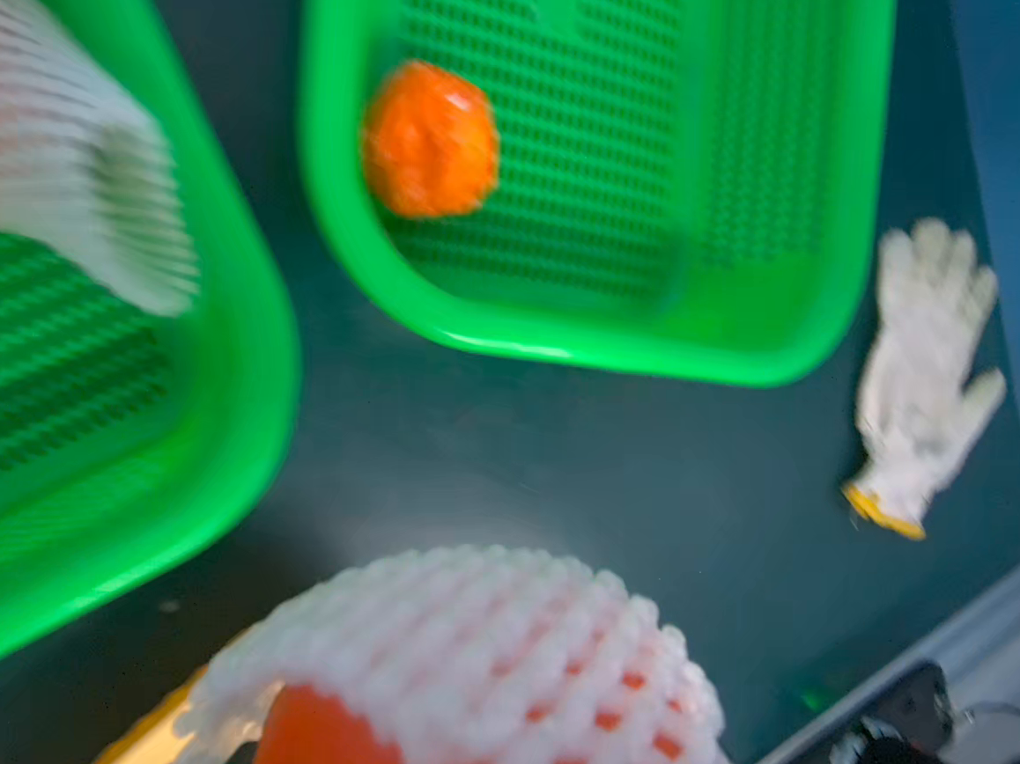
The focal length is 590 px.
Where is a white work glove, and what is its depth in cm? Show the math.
Location: (926, 417)
Edge pixels: (909, 536), (956, 235)
Apparent span = √((956 - 909)² + (536 - 235)²) = 305 px
Real span ≈ 21.6 cm
Depth = focal length × real span / apparent span = 590 × 21.6 / 305 = 41.8 cm
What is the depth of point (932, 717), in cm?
45.7
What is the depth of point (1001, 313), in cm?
48.9
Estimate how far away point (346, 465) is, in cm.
30.0
